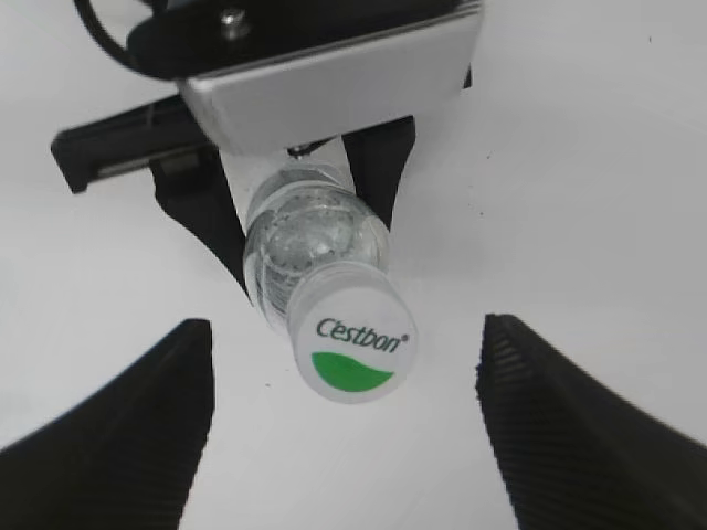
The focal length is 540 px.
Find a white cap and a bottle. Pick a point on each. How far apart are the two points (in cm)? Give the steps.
White cap: at (351, 330), depth ≈ 13.2 cm
Bottle: at (345, 352), depth ≈ 13.3 cm
Difference in the image plane ≈ 0.6 cm
Depth difference = 13.3 − 13.2 = 0.1 cm
Distance = √(difference in the image plane² + depth difference²) = √(0.6² + 0.1²) = 0.6 cm
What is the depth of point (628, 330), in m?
0.352
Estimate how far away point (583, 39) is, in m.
0.311
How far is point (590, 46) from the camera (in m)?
0.312
